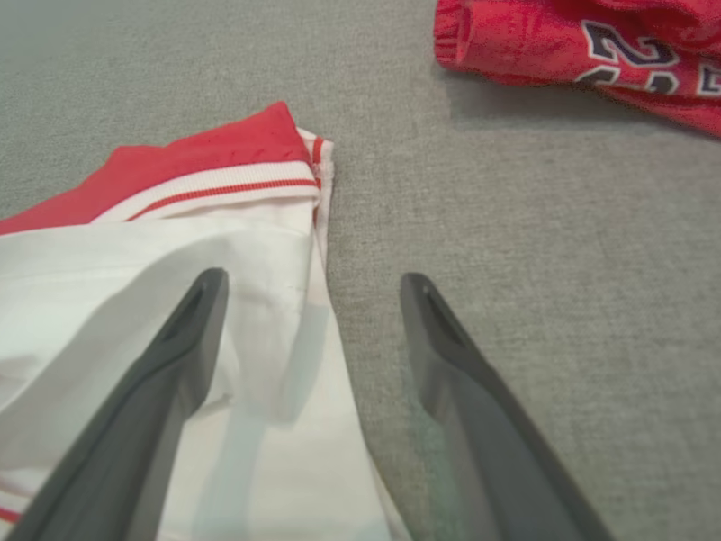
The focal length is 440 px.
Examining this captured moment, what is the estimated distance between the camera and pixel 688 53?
6.00 inches

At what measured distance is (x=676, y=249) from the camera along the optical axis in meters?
0.143

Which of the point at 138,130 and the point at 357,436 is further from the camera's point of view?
the point at 138,130

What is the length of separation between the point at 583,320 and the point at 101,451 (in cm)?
12.7

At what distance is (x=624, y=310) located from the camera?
13.6cm

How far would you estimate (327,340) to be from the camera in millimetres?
133

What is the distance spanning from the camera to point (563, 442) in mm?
120

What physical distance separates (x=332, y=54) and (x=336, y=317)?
5.72 inches

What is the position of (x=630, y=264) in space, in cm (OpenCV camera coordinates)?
(8.2, -0.2, 14.2)

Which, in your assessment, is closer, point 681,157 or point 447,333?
point 447,333

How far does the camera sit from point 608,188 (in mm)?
156

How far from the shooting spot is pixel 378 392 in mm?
130

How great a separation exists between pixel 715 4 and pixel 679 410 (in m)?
0.116

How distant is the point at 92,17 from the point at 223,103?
0.201 meters

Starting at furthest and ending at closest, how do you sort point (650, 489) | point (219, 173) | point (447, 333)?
point (219, 173) → point (650, 489) → point (447, 333)

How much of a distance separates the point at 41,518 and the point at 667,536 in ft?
0.426

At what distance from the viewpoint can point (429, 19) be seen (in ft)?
0.743

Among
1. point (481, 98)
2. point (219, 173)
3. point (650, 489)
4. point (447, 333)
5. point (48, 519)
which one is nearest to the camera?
point (48, 519)

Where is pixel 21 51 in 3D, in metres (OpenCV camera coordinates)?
(-0.246, -0.159, 0.289)

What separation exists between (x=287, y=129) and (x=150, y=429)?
4.89 inches

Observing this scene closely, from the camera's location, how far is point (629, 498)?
11.3 centimetres

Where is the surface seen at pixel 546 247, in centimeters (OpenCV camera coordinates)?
(5.9, -0.7, 14.7)

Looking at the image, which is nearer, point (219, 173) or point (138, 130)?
point (219, 173)
